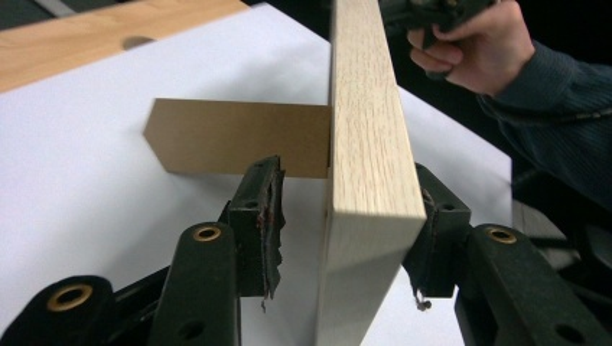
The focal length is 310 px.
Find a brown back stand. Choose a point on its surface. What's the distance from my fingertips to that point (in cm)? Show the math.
Where the fingertips would meet: pixel (332, 194), depth ≈ 11.4 cm
Brown back stand: pixel (233, 137), depth ≈ 24.4 cm
Ahead = object depth - fingertip depth = 24.4 - 11.4 = 13.0 cm
Right of the fingertips ≈ -6.6 cm
Down from the fingertips ≈ -3.5 cm
Straight-line distance = √(ahead² + right² + down²) = √(13.0² + (-6.6)² + (-3.5)²) = 15.0 cm
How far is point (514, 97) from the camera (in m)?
0.303
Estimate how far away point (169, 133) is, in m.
0.248
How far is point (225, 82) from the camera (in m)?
0.373
